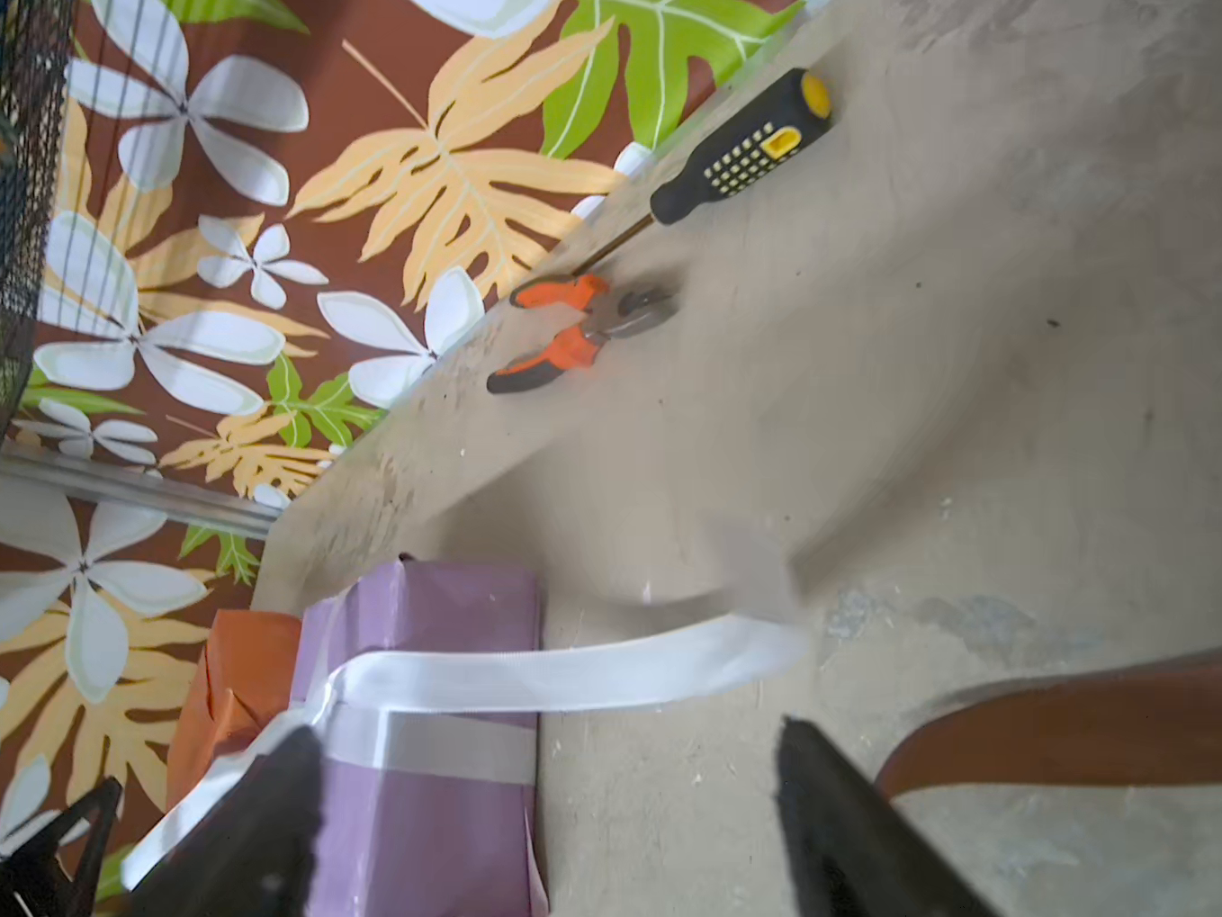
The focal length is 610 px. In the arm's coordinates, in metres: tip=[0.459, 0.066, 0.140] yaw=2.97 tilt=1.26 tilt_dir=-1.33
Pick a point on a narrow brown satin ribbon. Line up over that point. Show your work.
Narrow brown satin ribbon: pixel (1081, 734)
Spot straight below the gripper: (923, 799)
Error right in the picture ≈ 0.040 m
Error up in the picture ≈ 0.010 m
Picture right, in the arm's axes = (cos(yaw), sin(yaw)) = (cos(2.97), sin(2.97)) = (-0.985, 0.171)
Picture up, in the arm's axes = (-sin(yaw), cos(yaw)) = (-0.171, -0.985)
Move = error right × picture right + error up × picture up = 0.040 × (-0.985, 0.171) + 0.010 × (-0.171, -0.985) = (-0.041, -0.003) m
Target = tip + move = (0.459, 0.066) + (-0.041, -0.003) = (0.418, 0.063) m
Distance to move = √((-0.041)² + (-0.003)²) = 0.041 m
Lined up before moving (within 0.02 m)? 0.041 ≥ 0.02, so no
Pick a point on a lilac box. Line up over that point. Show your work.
Lilac box: pixel (426, 866)
Spot straight below the gripper: (923, 799)
Error right in the picture ≈ -0.168 m
Error up in the picture ≈ -0.016 m
Picture right, in the arm's axes = (cos(yaw), sin(yaw)) = (cos(2.97), sin(2.97)) = (-0.985, 0.171)
Picture up, in the arm's axes = (-sin(yaw), cos(yaw)) = (-0.171, -0.985)
Move = error right × picture right + error up × picture up = -0.168 × (-0.985, 0.171) + (-0.016) × (-0.171, -0.985) = (0.168, -0.013) m
Target = tip + move = (0.459, 0.066) + (0.168, -0.013) = (0.627, 0.053) m
Distance to move = √(0.168² + (-0.013)²) = 0.169 m
Lined up before moving (within 0.02 m)? 0.169 ≥ 0.02, so no
